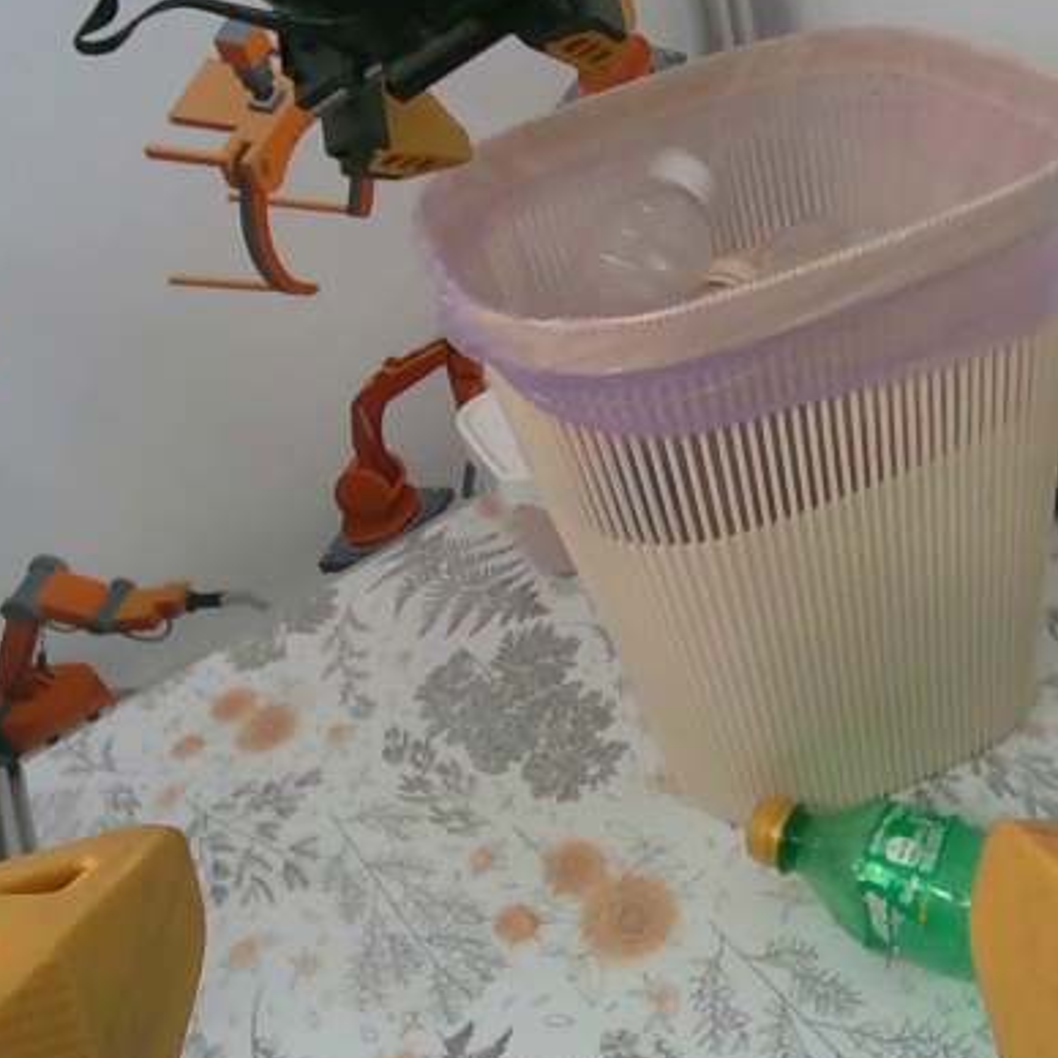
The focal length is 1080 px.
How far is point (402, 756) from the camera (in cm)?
63.0
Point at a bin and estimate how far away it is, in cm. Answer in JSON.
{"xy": [852, 516], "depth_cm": 40.1}
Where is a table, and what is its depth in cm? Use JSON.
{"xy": [579, 1007], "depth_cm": 47.9}
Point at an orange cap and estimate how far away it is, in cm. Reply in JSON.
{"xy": [767, 833], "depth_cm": 47.6}
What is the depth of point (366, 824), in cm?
59.6
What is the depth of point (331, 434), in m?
0.822
